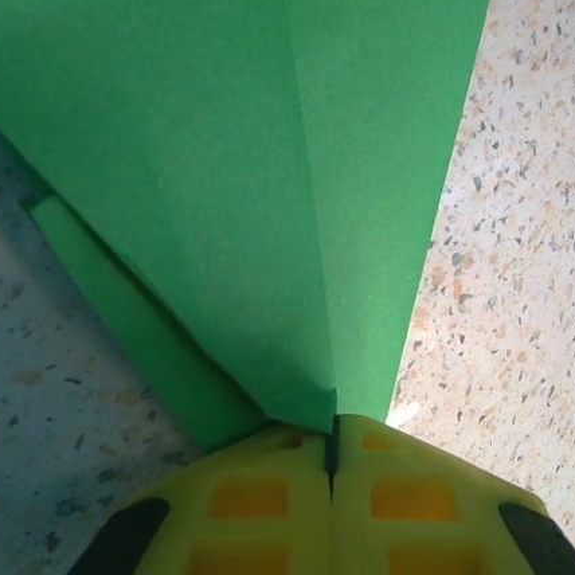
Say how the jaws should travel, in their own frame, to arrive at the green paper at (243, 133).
0.5 inches to the left, then 2.1 inches up, then 0.2 inches forward.
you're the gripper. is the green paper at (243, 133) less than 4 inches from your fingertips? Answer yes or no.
Yes.
